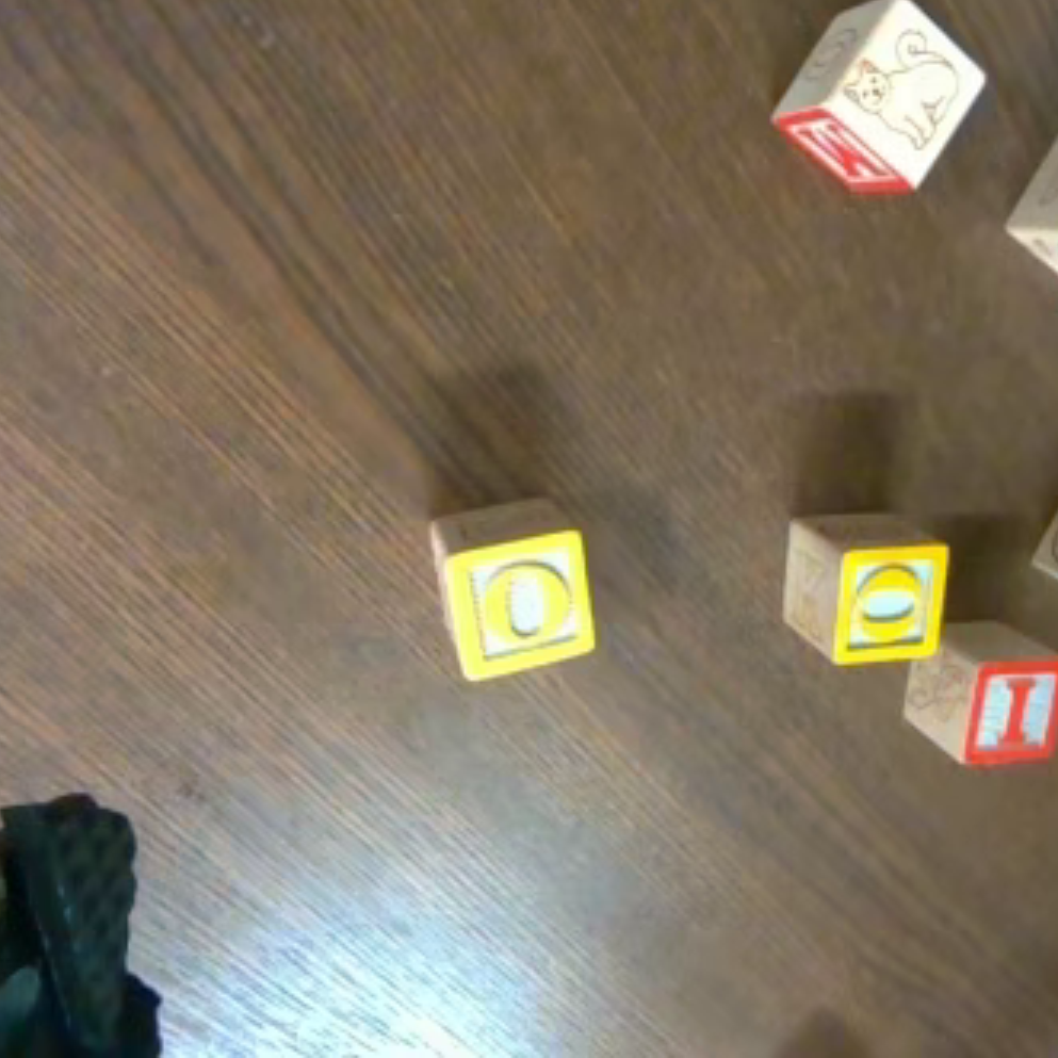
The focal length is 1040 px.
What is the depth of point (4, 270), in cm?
21.2
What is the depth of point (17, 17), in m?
0.203
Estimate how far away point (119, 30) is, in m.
0.209
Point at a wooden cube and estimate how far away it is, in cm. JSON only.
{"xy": [883, 87], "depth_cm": 22.8}
